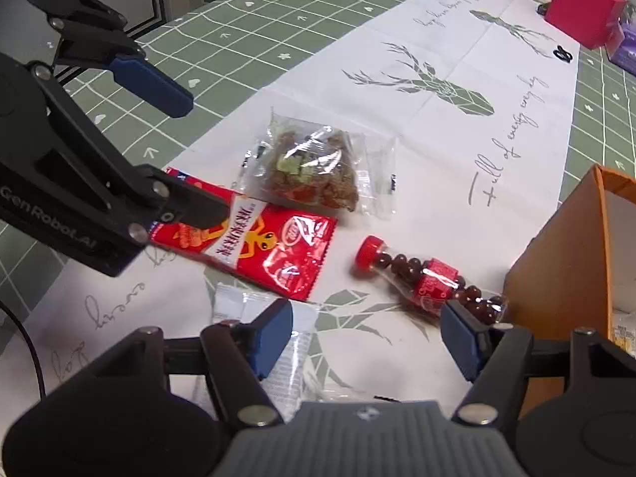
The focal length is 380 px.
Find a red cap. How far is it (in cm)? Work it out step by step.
Pixel: (367, 254)
Opposite edges: (359, 269), (377, 237)
Size in the image = √((377 - 359)² + (269 - 237)²) = 37 px
True size ≈ 2.2 cm
Distance from the camera = focal length · true size / size in the image = 380 · 2.2 / 37 = 22.6 cm
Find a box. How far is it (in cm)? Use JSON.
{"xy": [584, 7], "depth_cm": 52.0}
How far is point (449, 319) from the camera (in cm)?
12.4
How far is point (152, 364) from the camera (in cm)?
6.7
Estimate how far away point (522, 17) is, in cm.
57.8
